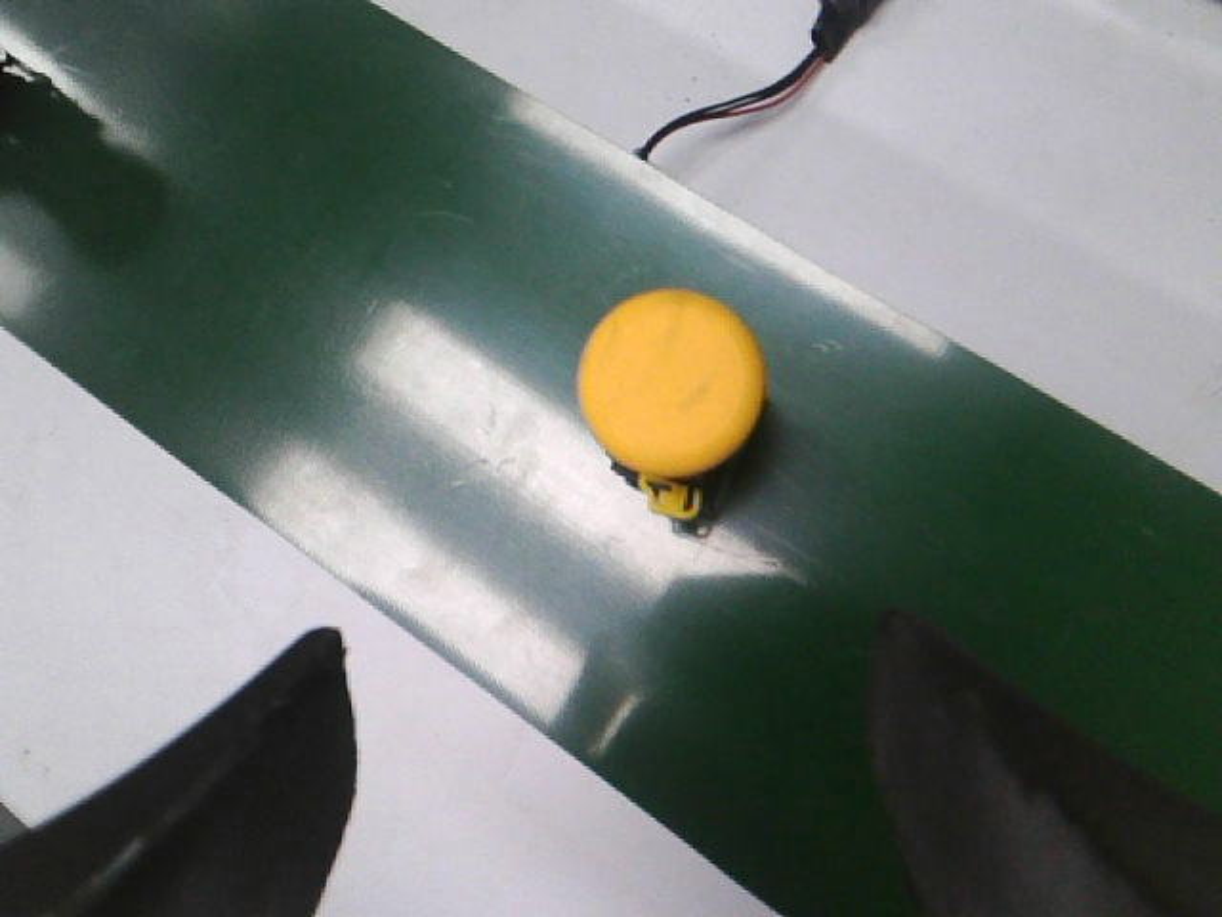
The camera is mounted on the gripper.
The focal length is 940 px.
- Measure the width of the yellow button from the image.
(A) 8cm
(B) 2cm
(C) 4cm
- (C)
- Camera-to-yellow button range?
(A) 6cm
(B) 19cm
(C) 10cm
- (B)
